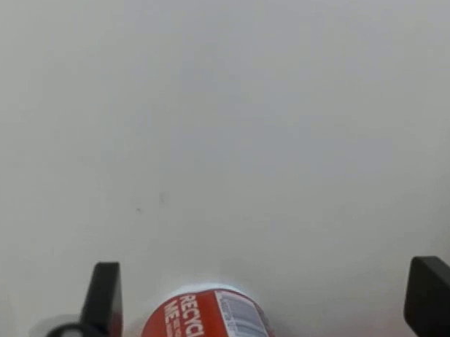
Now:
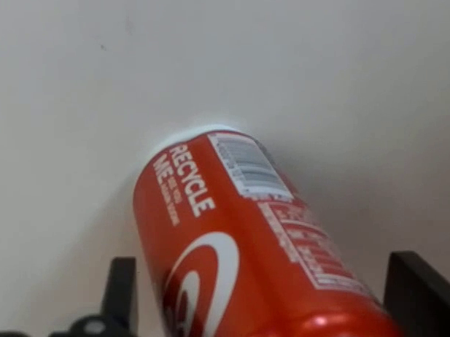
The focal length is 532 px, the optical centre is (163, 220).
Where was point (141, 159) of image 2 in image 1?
[156, 301]
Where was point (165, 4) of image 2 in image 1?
[193, 182]
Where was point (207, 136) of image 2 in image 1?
[214, 291]
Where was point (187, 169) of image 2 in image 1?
[191, 314]
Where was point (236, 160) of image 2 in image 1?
[234, 314]
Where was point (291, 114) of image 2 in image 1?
[288, 283]
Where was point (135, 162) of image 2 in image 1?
[150, 302]
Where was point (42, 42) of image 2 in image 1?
[94, 196]
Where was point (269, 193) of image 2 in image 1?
out of view
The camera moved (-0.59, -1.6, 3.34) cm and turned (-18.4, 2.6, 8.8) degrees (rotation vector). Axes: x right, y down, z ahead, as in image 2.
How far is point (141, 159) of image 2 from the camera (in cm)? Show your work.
In image 1: (156, 301)
Lens distortion: small
Corrected for the turn = (156, 301) rotated by (18.4, -2.6, -8.8) degrees = (131, 131)
Disparity in y = 131 - 159 = -28 px
Pixels from centre = 131 - 220 = -89 px
Depth = (focal length * move down - pixels from centre * move ahead) / disparity = (532 * (-1.6) - (-89) * 3.34) / (-28) = (-851.2 - (-297.26)) / (-28) = -553.94 / (-28) = 19.8 cm
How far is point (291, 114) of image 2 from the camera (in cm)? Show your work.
In image 1: (288, 283)
Lens distortion: small
Corrected for the turn = (288, 283) rotated by (18.4, -2.6, -8.8) degrees = (260, 93)
Disparity in x = 260 - 291 = -31 px
Pixels from centre = 260 - 163 = 97 px
Depth = (focal length * move right - pixels from centre * move ahead) / disparity = (532 * (-0.59) - 97 * 3.34) / (-31) = (-313.88 - 323.98) / (-31) = -637.86 / (-31) = 20.6 cm
